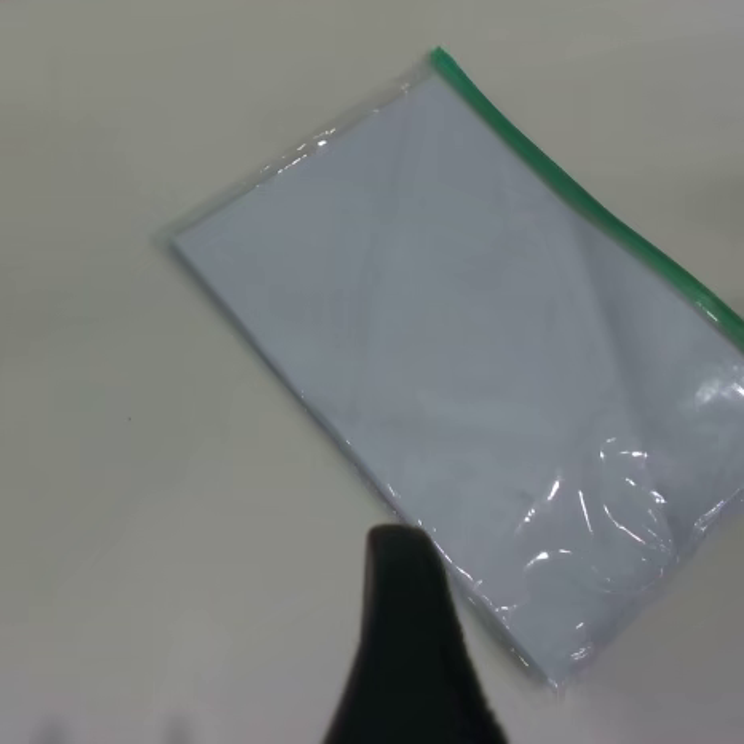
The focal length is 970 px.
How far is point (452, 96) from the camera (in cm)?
62.1
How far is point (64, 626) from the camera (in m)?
0.462
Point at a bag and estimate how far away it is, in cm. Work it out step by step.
Pixel: (473, 331)
Edges: (324, 131), (686, 557)
Size in pixels = √((686 − 324)² + (557 − 131)²) = 559 px
Actual size ≈ 31.4 cm
Depth = focal length × actual size ÷ size in pixels = 970 × 31.4 ÷ 559 = 54.5 cm
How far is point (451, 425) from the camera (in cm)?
53.4
